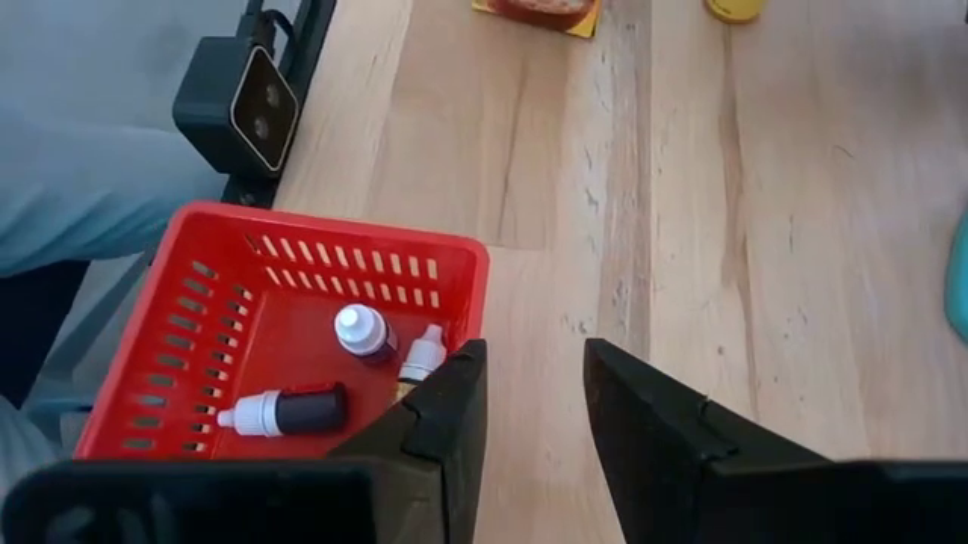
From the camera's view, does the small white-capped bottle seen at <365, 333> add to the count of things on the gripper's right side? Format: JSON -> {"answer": "no"}
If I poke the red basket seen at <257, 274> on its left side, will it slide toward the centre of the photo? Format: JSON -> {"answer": "yes"}
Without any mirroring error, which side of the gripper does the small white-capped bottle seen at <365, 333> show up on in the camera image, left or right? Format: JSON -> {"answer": "left"}
